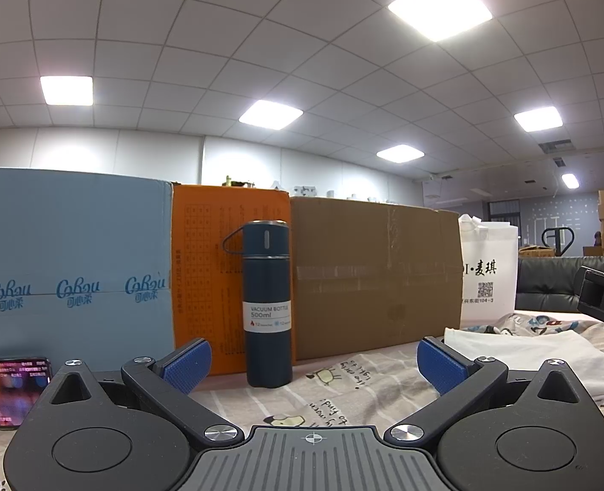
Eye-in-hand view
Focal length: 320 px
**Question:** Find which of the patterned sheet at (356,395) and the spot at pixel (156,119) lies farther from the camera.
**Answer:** spot at pixel (156,119)

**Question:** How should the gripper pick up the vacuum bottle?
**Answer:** Grip it around the middle, keeping it upright

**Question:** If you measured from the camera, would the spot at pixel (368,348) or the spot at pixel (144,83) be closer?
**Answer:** spot at pixel (368,348)

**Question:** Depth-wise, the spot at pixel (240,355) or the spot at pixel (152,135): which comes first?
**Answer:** spot at pixel (240,355)

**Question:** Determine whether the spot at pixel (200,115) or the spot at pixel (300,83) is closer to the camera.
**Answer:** spot at pixel (300,83)

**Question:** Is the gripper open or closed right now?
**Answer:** Open

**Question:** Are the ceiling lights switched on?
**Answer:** Yes, they're on

